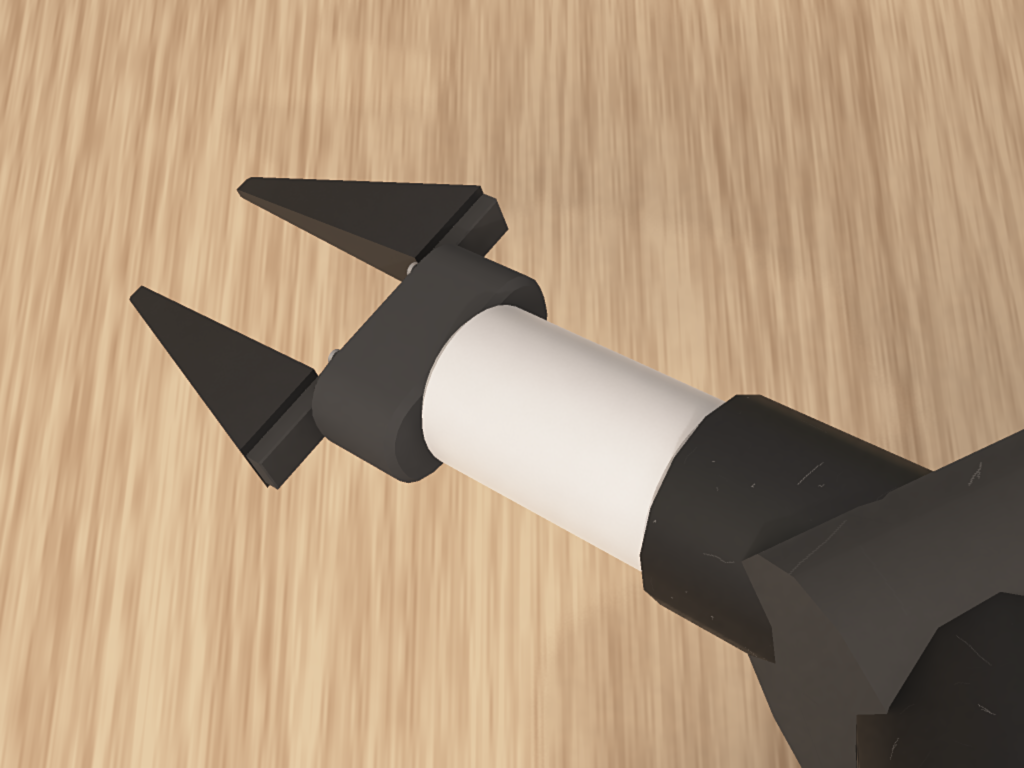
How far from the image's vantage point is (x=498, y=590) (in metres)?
0.543

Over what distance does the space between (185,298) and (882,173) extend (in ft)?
0.981

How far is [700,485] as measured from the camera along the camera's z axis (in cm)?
32.3

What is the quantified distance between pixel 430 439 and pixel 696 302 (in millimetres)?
245

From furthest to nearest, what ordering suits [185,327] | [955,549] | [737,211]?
1. [737,211]
2. [185,327]
3. [955,549]

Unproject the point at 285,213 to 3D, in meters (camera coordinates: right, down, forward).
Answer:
(-0.070, -0.053, 0.453)

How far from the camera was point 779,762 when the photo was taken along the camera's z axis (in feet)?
1.695

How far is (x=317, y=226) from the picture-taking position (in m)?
0.444

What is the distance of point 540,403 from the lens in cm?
35.4

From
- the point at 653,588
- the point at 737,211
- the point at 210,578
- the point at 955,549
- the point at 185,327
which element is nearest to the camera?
the point at 955,549

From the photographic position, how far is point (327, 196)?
44.6 cm

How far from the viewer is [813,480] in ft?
1.030

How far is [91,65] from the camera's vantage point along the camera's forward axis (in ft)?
2.125

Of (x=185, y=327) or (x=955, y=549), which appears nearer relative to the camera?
(x=955, y=549)

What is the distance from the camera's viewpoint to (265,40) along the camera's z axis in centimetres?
65.5

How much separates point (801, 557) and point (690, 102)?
0.383 metres

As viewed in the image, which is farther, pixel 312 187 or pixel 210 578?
pixel 210 578

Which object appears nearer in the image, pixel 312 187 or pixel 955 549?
pixel 955 549

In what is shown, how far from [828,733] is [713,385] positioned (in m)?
0.286

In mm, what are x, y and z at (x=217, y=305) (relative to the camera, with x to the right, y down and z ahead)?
(-120, -32, 595)

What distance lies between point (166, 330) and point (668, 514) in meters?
0.179

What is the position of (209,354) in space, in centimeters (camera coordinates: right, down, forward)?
(-8.6, -0.8, 41.8)

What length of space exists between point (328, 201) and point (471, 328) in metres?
0.094
